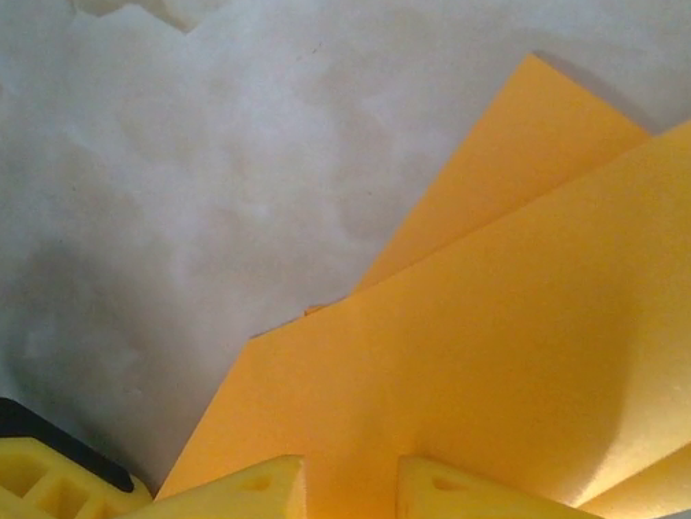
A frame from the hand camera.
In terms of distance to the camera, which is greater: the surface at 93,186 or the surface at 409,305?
the surface at 93,186

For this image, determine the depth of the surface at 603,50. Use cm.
7.7 cm

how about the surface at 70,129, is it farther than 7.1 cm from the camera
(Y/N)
Y

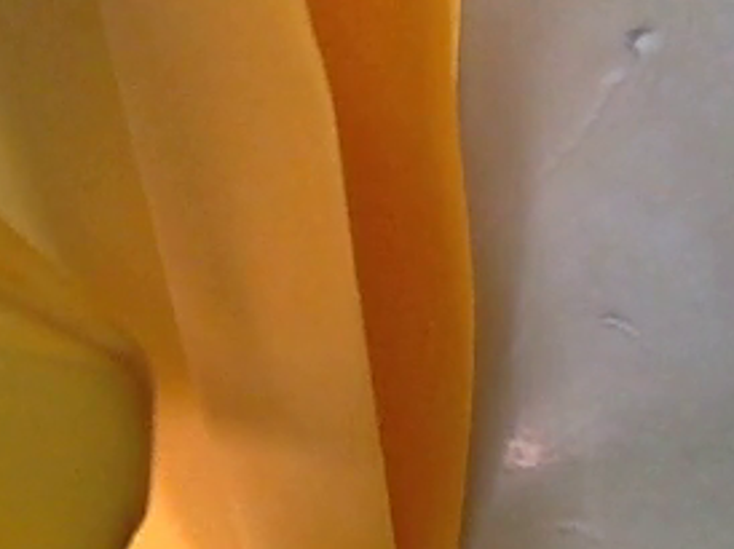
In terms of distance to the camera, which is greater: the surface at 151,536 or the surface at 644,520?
the surface at 151,536

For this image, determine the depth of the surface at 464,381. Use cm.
7.6 cm

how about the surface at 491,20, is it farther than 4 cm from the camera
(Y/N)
Y

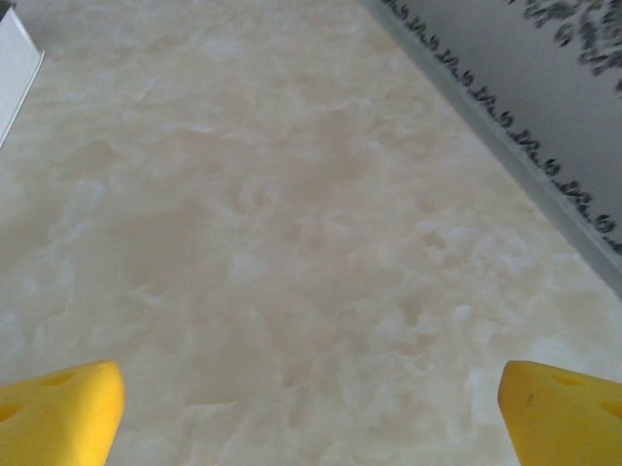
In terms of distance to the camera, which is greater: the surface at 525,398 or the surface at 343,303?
the surface at 343,303

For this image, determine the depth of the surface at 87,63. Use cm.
28.3 cm

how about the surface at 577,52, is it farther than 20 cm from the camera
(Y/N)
Y

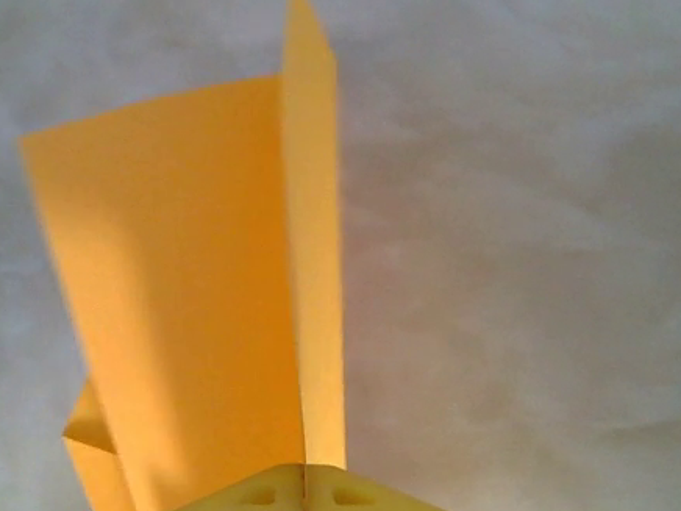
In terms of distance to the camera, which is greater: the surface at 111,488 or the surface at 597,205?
the surface at 111,488

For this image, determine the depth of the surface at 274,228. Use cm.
11.9 cm

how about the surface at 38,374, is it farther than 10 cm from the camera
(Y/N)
Y

